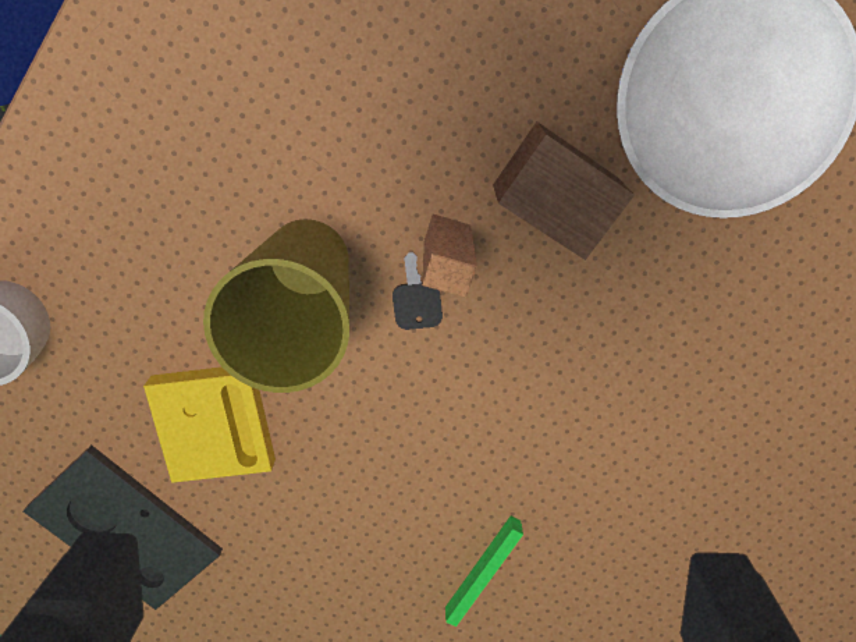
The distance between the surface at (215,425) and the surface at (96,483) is 9.2 centimetres.
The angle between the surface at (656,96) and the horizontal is 29°.
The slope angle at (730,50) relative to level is 0°.
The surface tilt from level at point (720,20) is 30°.
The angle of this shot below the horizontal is 67°.
